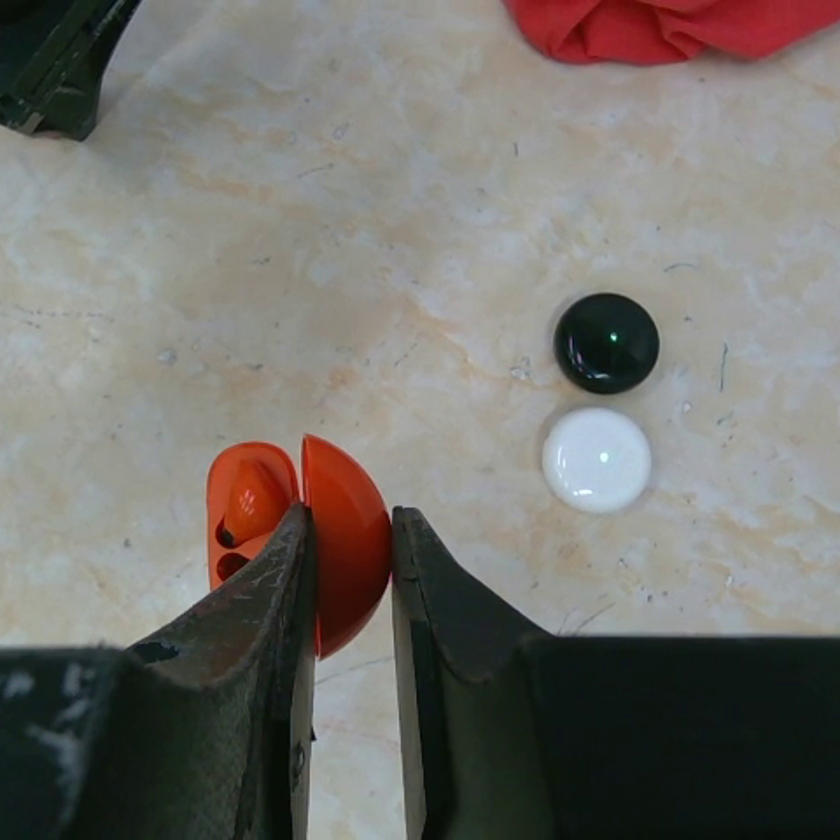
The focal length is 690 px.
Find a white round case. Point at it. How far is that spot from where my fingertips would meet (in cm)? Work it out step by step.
Where the fingertips would meet: at (364, 519), depth ≈ 14.9 cm
White round case: at (597, 459), depth ≈ 31.0 cm
Forward = object depth − fingertip depth = 31.0 − 14.9 = 16.1 cm
Right of the fingertips ≈ 10.2 cm
Down from the fingertips ≈ -0.5 cm
Straight-line distance = √(forward² + right² + down²) = √(16.1² + 10.2² + (-0.5)²) = 19.1 cm
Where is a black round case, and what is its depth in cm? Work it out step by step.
Pixel: (606, 342)
Edges: (553, 343), (658, 343)
Span in pixels = 658 − 553 = 105 px
True span ≈ 4.8 cm
Distance from the camera = focal length × true span / span in pixels = 690 × 4.8 / 105 = 31.5 cm
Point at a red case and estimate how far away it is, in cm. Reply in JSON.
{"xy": [343, 552], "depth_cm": 13.4}
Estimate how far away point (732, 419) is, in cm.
33.4
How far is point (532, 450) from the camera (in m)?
0.328
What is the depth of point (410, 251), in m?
0.343
